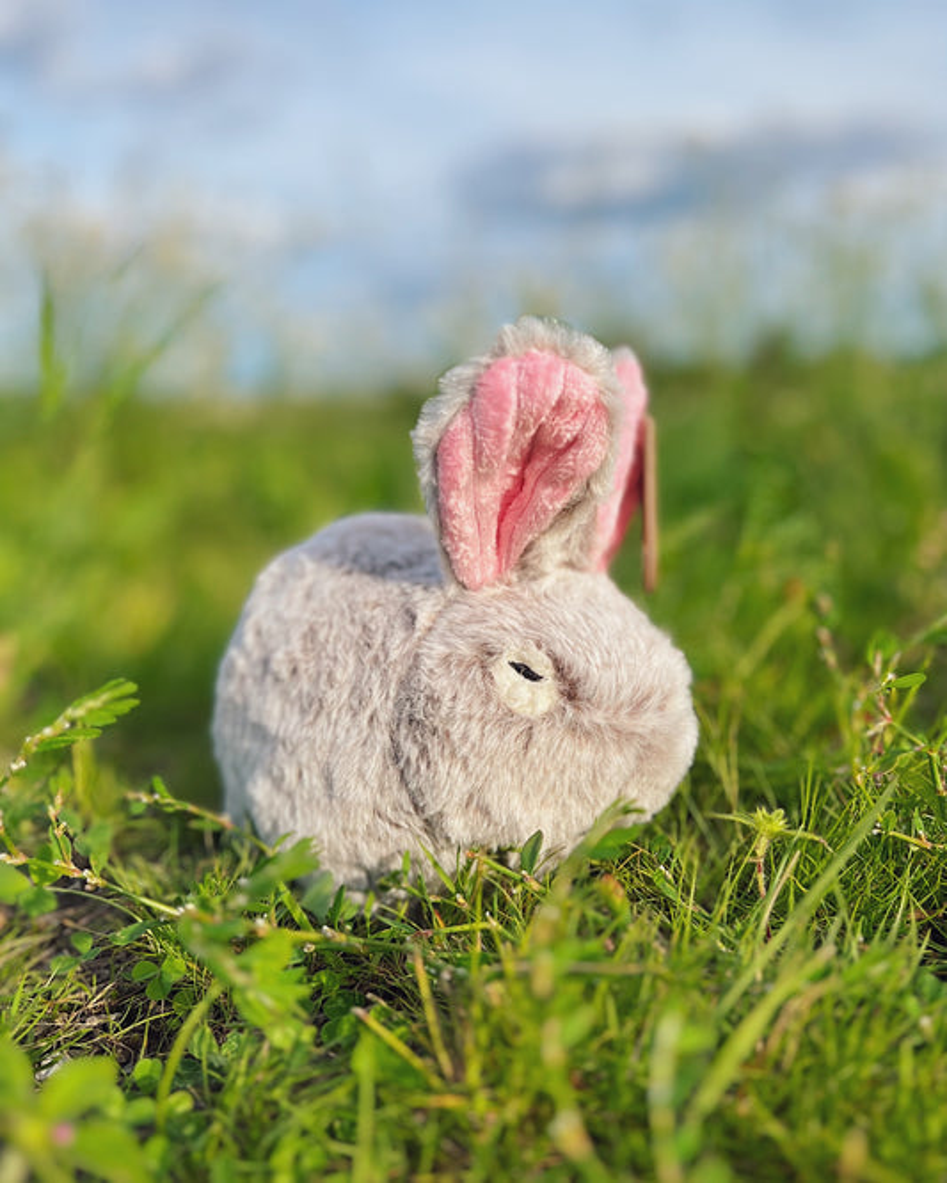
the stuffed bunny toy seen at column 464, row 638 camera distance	40.2cm
